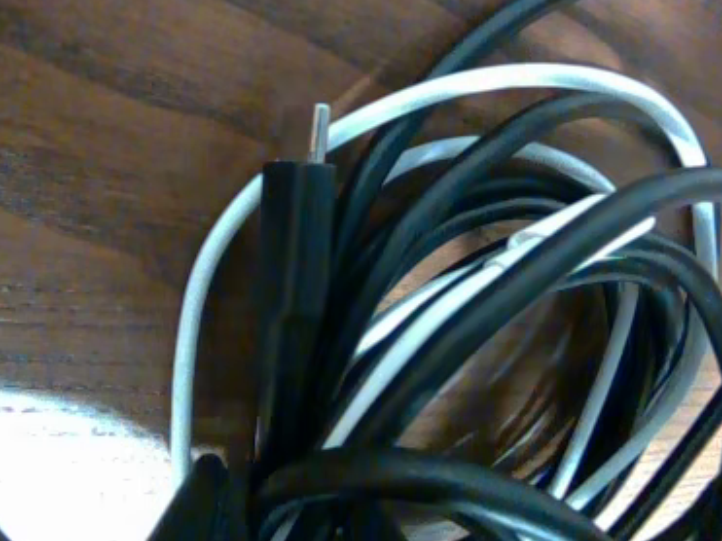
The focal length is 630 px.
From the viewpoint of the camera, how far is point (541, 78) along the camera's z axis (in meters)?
0.10

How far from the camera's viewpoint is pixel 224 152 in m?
0.08

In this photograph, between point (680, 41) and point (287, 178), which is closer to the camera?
point (287, 178)

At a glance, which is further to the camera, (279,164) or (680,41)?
(680,41)

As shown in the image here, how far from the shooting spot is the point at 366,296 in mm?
91

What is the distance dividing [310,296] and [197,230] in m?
0.02

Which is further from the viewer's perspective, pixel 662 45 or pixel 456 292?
pixel 662 45

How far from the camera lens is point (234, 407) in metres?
0.10

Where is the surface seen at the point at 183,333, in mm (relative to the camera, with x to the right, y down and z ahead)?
(-26, 9, 89)

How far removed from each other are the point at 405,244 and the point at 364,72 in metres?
0.03

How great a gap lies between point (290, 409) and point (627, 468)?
0.09 meters

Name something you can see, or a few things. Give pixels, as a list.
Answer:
- cables (296, 288)

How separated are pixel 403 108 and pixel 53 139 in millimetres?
47

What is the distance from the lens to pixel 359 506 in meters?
0.07

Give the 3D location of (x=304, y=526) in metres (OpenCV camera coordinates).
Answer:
(-0.007, 0.030, 0.074)

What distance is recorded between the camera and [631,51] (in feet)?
0.38

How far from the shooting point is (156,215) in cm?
8.1

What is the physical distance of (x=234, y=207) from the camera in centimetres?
8.5
